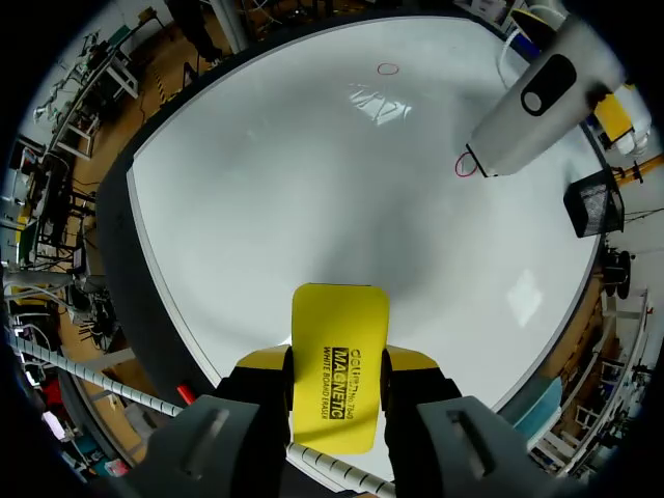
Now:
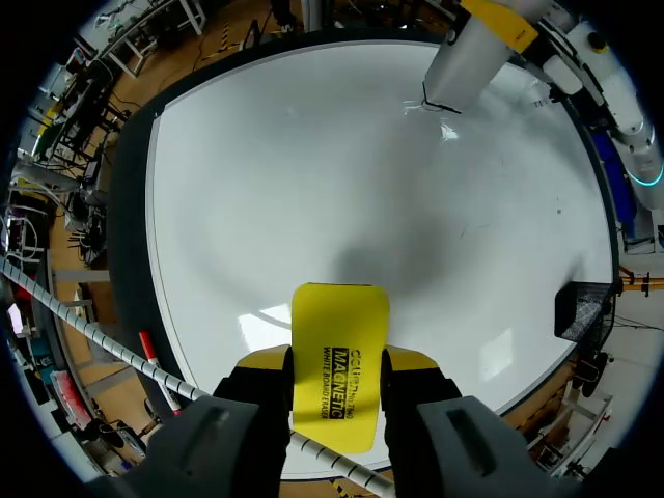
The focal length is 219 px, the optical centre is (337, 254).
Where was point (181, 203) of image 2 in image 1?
[180, 235]
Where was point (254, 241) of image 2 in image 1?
[271, 240]
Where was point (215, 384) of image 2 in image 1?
hidden
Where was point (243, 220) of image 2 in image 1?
[252, 224]
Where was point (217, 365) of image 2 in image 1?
hidden
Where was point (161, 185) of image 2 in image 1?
[154, 226]
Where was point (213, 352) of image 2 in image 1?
hidden
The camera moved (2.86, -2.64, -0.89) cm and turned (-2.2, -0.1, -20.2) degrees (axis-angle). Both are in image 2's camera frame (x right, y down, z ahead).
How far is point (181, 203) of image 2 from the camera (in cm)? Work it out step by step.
In image 1: (180, 235)
Lens distortion: too large to triangulate
Depth: about 19.6 cm
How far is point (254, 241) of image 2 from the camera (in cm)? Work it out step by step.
In image 1: (271, 240)
Lens distortion: small
Without the rotation = (271, 240) rotated by (2.2, 0.1, 20.2) degrees = (281, 210)
Disparity in y = 210 - 241 = -31 px
Pixels from centre = 210 - 254 = -44 px
Depth = (focal length * move down - pixels from centre * move ahead) / disparity = (219 * (-2.64) - (-44) * (-0.89)) / (-31) = (-578.16 - 39.16) / (-31) = -617.32 / (-31) = 19.9 cm
